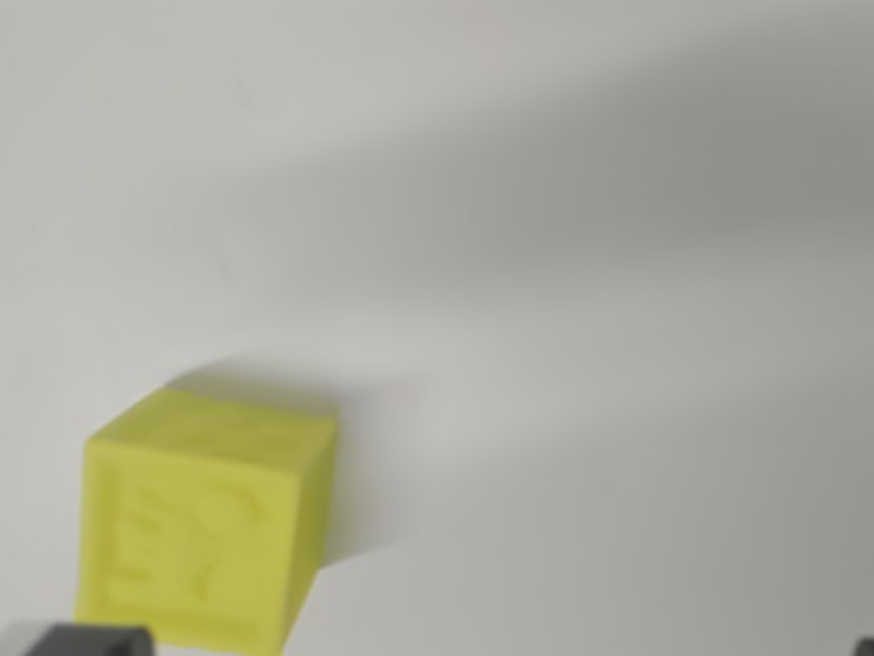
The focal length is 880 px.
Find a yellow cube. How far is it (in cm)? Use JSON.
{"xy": [204, 489], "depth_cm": 22.9}
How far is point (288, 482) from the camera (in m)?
0.227
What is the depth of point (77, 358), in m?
0.268
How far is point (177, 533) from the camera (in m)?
0.232
